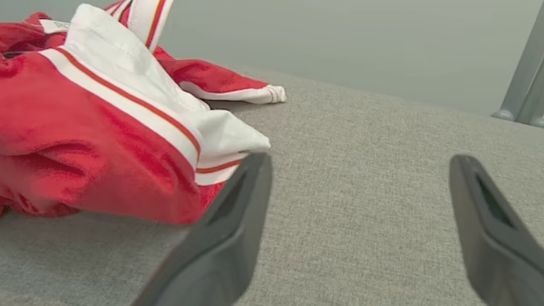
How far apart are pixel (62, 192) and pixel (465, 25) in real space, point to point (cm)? About 63.3 cm.
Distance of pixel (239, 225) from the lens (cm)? About 8.5 cm.
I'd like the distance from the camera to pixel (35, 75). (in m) About 0.214 m.
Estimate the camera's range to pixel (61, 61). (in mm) About 230 mm.
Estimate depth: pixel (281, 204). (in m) About 0.291 m.
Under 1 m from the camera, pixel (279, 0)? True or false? True.
